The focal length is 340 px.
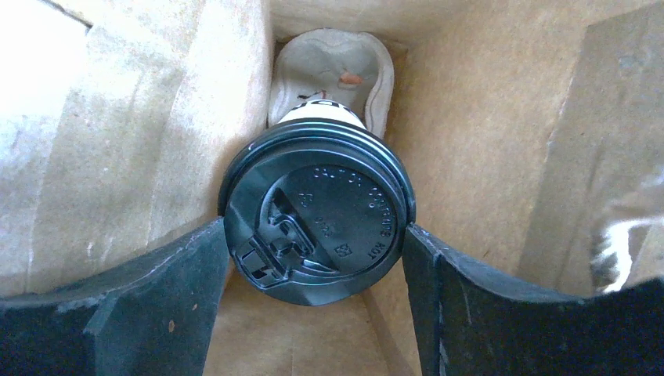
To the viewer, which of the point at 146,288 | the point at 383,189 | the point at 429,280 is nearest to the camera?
the point at 146,288

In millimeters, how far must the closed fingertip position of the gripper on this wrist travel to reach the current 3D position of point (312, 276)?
22

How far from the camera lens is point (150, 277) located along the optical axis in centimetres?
8.3

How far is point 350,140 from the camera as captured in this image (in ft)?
0.424

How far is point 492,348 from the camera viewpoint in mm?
64

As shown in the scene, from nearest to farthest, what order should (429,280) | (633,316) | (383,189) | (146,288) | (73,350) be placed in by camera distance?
(633,316)
(73,350)
(146,288)
(429,280)
(383,189)

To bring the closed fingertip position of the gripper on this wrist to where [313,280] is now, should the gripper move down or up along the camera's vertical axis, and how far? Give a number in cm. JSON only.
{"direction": "down", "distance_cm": 2.4}

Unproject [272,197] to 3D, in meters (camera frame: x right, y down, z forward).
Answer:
(-0.022, 0.005, 0.134)

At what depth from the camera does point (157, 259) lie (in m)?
0.095

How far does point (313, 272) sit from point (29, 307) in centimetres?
10.5

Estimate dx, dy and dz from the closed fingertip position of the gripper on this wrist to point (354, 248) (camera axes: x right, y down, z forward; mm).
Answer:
(17, 8, -8)

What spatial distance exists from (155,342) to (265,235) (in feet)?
0.199

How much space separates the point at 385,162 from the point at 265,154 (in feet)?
0.153

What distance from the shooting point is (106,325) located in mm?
66

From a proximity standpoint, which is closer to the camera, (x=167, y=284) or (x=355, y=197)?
(x=167, y=284)

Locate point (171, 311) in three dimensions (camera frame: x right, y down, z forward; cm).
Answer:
(-4.4, 3.5, 9.2)

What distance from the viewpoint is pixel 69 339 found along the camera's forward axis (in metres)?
0.058

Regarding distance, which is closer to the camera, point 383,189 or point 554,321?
point 554,321

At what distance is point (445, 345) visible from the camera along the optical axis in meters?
0.089

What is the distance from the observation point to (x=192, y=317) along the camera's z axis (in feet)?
0.349

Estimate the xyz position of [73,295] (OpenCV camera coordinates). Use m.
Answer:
(-0.051, 0.022, 0.066)

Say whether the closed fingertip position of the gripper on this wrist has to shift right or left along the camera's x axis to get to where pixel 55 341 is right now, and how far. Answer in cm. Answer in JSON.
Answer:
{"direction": "left", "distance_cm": 4.0}

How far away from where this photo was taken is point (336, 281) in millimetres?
147

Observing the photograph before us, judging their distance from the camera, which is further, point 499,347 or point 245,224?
point 245,224

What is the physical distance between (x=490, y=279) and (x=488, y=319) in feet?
0.060

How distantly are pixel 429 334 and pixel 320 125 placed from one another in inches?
3.19

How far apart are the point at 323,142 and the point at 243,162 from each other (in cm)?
3.2
